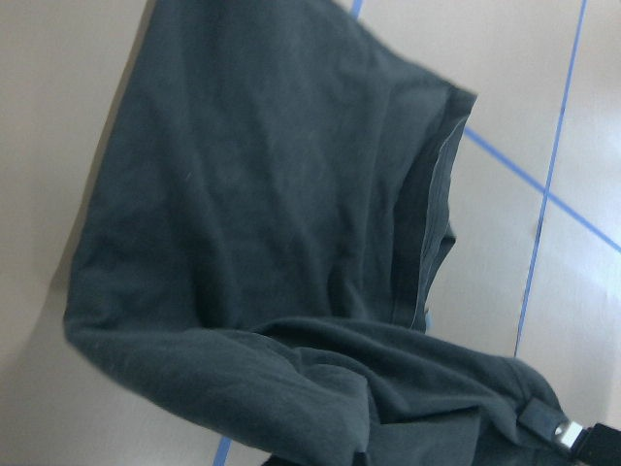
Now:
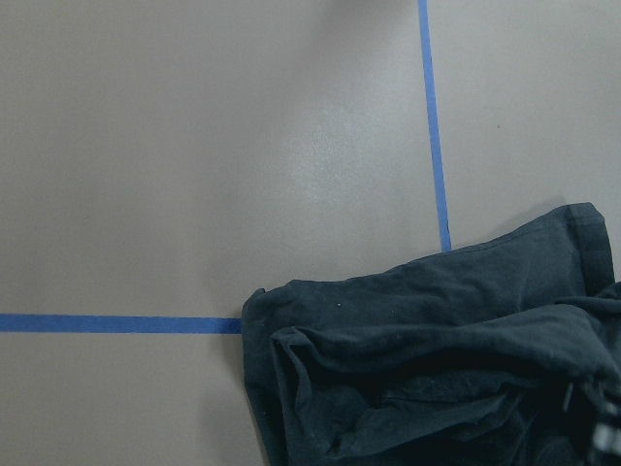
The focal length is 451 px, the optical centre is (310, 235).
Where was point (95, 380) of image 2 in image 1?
out of view
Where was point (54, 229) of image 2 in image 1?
out of view
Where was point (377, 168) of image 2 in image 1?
out of view
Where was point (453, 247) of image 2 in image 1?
out of view
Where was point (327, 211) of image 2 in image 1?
out of view
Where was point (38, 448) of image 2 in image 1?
out of view
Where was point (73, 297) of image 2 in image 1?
out of view
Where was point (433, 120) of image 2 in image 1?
out of view
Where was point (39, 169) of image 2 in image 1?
out of view
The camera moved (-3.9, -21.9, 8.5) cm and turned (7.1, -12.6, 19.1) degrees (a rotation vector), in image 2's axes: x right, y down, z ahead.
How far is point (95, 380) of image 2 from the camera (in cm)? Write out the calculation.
Same point in image 1: out of view, so can't triangulate
Estimated depth ≈ 25.8 cm
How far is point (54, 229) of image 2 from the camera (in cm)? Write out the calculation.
Same point in image 1: out of view, so can't triangulate
Estimated depth ≈ 27.1 cm
